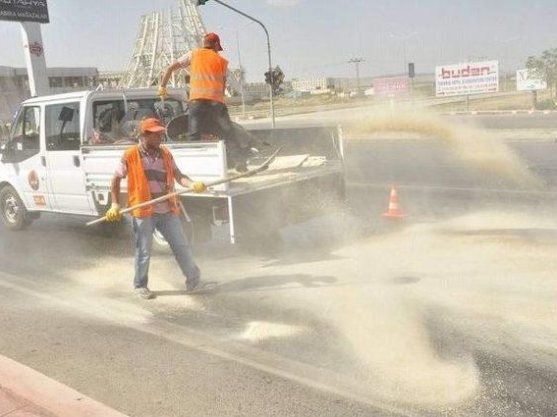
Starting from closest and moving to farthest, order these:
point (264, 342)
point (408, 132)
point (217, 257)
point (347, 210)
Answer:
point (264, 342), point (217, 257), point (347, 210), point (408, 132)

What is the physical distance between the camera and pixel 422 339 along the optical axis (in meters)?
4.21

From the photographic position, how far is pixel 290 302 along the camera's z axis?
5.24 meters

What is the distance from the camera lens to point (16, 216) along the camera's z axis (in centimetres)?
928

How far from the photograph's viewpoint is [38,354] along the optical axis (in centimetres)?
445

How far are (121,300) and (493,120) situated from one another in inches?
1117

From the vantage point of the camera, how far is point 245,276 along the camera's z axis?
20.3 ft

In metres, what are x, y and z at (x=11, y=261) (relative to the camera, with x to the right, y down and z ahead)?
(-3.31, 0.66, 7.50)

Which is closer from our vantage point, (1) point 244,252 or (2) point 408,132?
(1) point 244,252

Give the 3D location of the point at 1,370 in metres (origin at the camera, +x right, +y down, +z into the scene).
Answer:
(-1.84, 1.08, 4.02)

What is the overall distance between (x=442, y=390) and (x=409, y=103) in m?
34.4

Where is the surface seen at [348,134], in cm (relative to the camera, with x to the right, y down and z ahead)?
(312, -330, 2671)

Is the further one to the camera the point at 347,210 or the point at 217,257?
the point at 347,210

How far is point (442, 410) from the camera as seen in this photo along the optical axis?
3.25 m

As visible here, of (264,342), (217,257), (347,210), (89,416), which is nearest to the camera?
(89,416)

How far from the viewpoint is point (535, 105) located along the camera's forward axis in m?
38.5

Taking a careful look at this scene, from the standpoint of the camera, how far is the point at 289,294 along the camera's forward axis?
5.46 metres

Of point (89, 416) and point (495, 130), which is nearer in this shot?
point (89, 416)

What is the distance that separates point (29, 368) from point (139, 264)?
169 cm

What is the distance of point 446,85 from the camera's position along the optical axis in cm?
3807

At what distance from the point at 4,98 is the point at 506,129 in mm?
58034

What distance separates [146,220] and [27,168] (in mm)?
3951

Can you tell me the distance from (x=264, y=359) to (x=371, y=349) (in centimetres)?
74
